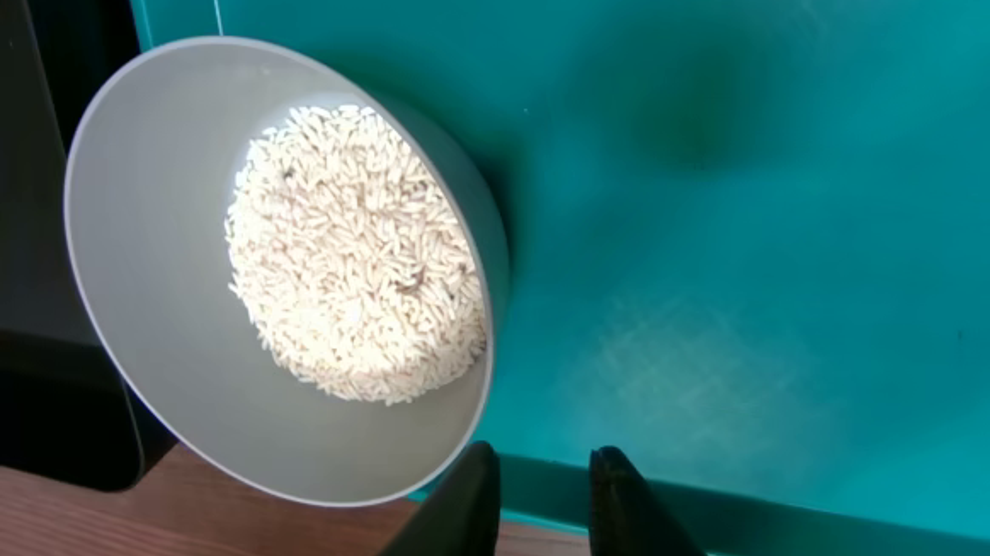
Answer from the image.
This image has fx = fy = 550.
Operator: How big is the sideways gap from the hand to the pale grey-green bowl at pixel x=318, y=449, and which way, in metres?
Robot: left by 0.068 metres
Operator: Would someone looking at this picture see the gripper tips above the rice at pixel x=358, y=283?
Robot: no
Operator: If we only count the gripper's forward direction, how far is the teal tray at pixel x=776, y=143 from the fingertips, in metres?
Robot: about 0.066 metres
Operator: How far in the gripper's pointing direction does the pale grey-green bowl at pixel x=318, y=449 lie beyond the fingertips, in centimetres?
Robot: about 5.4 centimetres
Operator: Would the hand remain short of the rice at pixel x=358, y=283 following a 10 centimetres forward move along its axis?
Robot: no
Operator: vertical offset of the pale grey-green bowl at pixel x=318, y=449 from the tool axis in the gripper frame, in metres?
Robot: down by 0.047 metres
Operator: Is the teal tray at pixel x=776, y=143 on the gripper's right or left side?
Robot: right
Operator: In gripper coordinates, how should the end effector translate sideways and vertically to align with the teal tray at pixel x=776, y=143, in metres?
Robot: right by 0.058 metres, up by 0.042 metres
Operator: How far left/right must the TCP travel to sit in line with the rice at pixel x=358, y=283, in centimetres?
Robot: left by 5.3 centimetres
